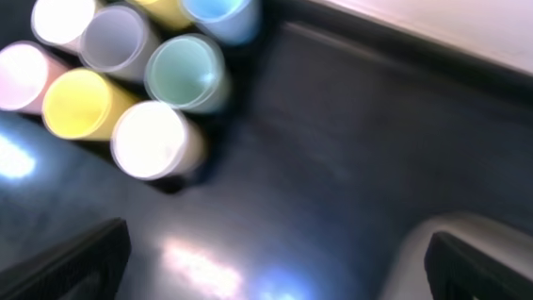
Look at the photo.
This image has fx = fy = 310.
How wide do my fingers need to spread to hold the white cup located at [158, 145]?
The width across the white cup located at [158, 145] works out to 0.086 metres.
Quick check: the green cup located at [187, 82] wider than 0.06 metres?
yep
Let me know the depth of the yellow cup located at [85, 106].
From where the picture was taken, the yellow cup located at [85, 106] is about 0.344 metres away.
